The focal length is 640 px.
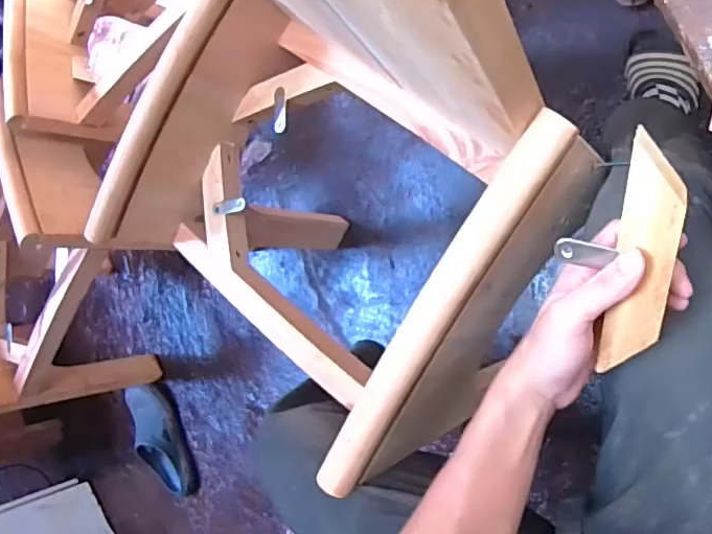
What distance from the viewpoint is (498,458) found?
0.384 m

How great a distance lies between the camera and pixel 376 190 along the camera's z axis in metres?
1.215

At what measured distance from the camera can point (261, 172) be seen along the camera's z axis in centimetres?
138.1

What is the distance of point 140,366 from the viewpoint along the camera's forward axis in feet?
4.824

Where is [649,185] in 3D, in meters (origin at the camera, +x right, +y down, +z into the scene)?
(0.160, -0.048, 0.329)

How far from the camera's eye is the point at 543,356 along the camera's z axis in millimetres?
371

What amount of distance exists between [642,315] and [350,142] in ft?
3.055

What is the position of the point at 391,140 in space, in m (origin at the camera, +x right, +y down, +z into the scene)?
(0.057, -0.234, 1.195)

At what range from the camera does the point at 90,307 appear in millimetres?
1772

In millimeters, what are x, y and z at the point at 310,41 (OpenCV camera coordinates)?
(-74, -273, 765)

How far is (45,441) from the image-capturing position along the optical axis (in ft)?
6.177

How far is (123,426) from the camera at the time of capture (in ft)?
5.422

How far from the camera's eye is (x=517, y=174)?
1.556 ft
